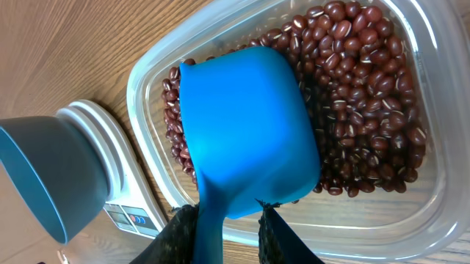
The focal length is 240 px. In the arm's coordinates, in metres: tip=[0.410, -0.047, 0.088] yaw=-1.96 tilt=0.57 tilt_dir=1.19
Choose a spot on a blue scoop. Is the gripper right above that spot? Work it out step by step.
Blue scoop: at (248, 132)
Going straight down, the gripper lands at: (232, 218)
Gap right in the picture: about 0.000 m
Gap up in the picture: about 0.032 m
Picture right, in the arm's axes = (cos(yaw), sin(yaw)) = (cos(-1.96), sin(-1.96)) = (-0.379, -0.925)
Picture up, in the arm's axes = (-sin(yaw), cos(yaw)) = (0.925, -0.379)
Move = gap right * picture right + gap up * picture up = 0.000 * (-0.379, -0.925) + 0.032 * (0.925, -0.379) = (0.030, -0.012) m
New position = tip + move = (0.410, -0.047) + (0.030, -0.012) = (0.440, -0.059) m
Distance to move = sqrt(0.030^2 + (-0.012)^2) = 0.032 m
Lined up (within 0.02 m)? 0.032 >= 0.02, so no
